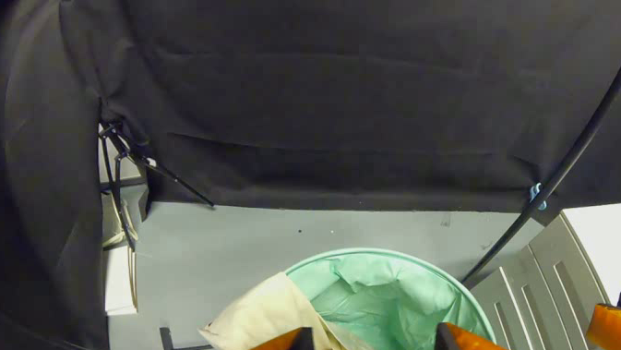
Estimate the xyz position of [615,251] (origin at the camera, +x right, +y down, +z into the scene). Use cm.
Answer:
(54.9, 14.5, 30.0)

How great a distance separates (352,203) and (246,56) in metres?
0.688

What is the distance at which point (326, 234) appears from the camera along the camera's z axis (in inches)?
40.39

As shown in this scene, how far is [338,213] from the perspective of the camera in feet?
3.575

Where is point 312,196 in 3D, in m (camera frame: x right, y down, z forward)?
(0.006, 0.087, 1.067)

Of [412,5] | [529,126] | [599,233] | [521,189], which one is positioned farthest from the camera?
[521,189]

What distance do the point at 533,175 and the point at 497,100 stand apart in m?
0.420

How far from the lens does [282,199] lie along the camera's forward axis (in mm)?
1091

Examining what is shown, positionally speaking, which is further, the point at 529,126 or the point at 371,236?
the point at 371,236

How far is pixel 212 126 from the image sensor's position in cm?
86.0

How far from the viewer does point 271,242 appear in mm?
999

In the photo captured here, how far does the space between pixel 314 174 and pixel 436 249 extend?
53.9 cm

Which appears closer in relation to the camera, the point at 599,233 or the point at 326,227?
the point at 599,233

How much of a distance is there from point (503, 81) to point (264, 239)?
94.8 centimetres

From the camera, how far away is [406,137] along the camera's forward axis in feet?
2.733

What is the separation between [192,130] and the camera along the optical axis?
2.841ft

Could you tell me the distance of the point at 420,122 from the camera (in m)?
0.788
